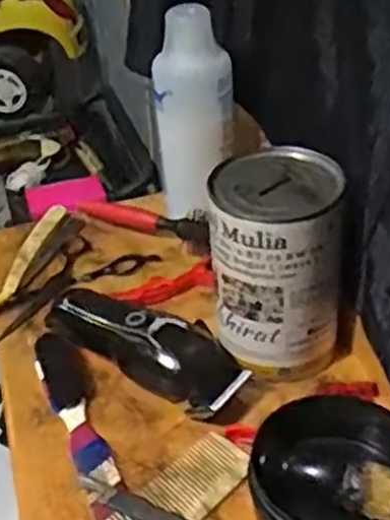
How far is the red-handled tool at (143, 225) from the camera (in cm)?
71.2
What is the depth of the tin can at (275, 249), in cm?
52.6
